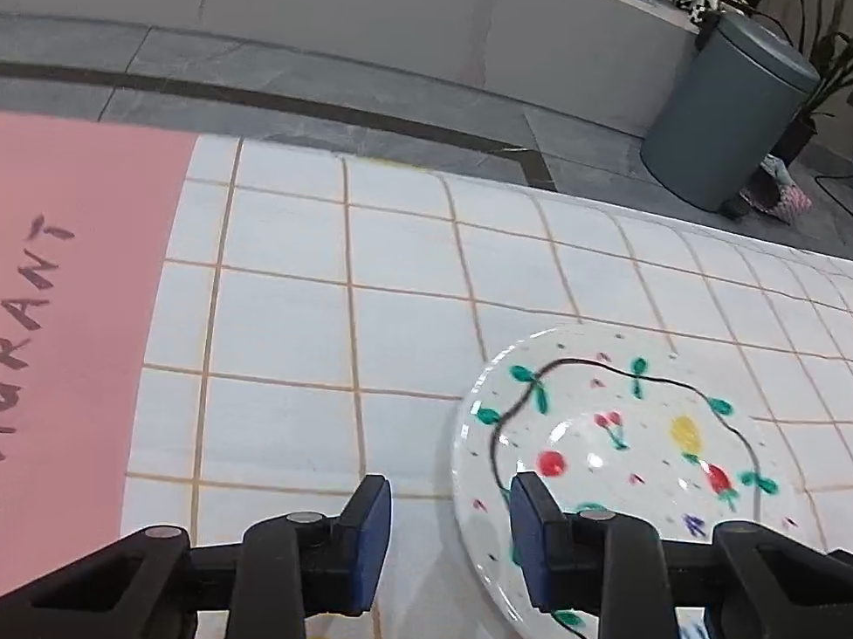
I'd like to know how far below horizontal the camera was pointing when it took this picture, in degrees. 44
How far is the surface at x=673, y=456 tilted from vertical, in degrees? 88
